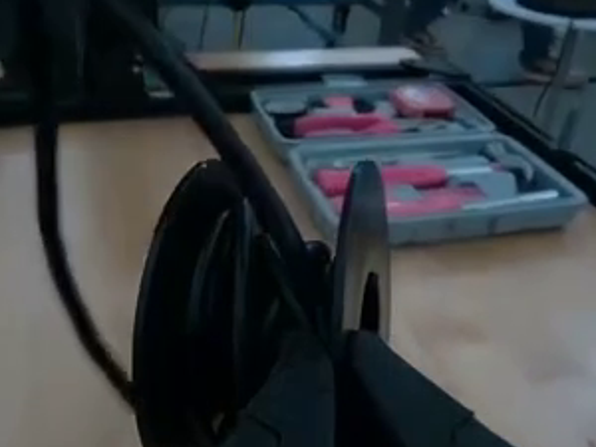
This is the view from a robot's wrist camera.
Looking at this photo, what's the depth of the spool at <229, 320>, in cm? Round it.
12 cm.

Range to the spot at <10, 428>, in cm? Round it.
30 cm.

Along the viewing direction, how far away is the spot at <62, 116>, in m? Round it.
0.59 m.

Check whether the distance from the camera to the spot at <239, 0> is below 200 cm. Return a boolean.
True

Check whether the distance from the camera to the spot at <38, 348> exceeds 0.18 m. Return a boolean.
True

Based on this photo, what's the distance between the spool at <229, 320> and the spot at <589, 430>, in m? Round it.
0.28 m.

